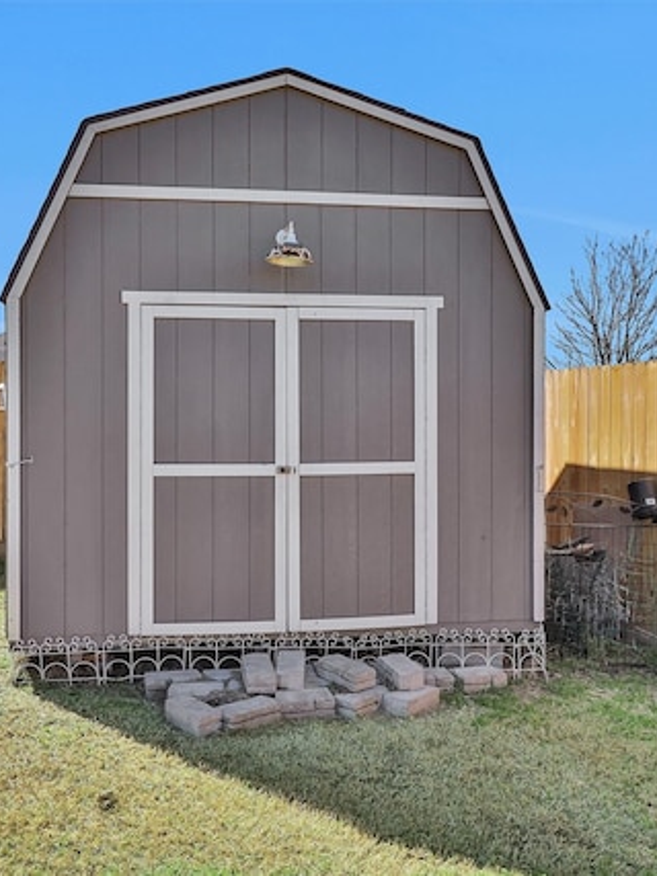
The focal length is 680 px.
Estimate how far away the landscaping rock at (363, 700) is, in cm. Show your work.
Edges: (335, 702), (385, 692)
Real size ≈ 25.1 cm
Size in the image = √((385 - 335)² + (702 - 692)²) = 51 px
Distance = focal length · real size / size in the image = 680 · 25.1 / 51 = 334.7 cm
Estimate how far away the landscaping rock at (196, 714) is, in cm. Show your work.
Edges: (164, 703), (221, 728)
Real size ≈ 28.5 cm
Size in the image = √((221 - 164)² + (728 - 703)²) = 62 px
Distance = focal length · real size / size in the image = 680 · 28.5 / 62 = 312.6 cm
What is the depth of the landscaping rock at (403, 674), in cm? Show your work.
Edges: (377, 671), (425, 671)
Real size ≈ 25.5 cm
Size in the image = 425 - 377 = 48 px
Distance = focal length · real size / size in the image = 680 · 25.5 / 48 = 361.2 cm
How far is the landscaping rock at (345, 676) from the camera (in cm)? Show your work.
Edges: (313, 665), (377, 683)
Real size ≈ 35.2 cm
Size in the image = √((377 - 313)² + (683 - 665)²) = 66 px
Distance = focal length · real size / size in the image = 680 · 35.2 / 66 = 362.7 cm
